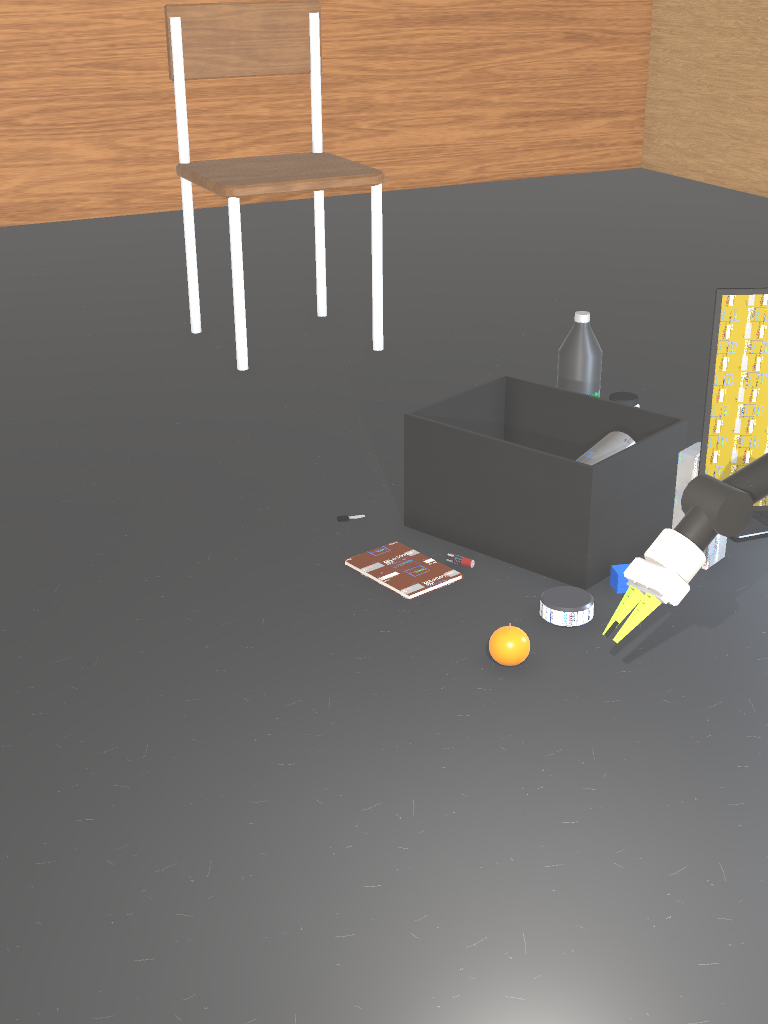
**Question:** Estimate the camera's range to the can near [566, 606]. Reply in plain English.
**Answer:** The distance from the camera to the can near [566, 606] is 203 centimetres.

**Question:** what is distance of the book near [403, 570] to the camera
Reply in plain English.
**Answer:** The scene depth at the book near [403, 570] is 221 centimetres.

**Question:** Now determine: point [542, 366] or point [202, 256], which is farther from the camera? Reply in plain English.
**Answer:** Looking at point [542, 366] and point [202, 256], the one further back is point [202, 256].

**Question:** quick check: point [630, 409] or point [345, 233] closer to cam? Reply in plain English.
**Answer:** Comparing how far point [630, 409] and point [345, 233] are from the camera, the nearer is point [630, 409].

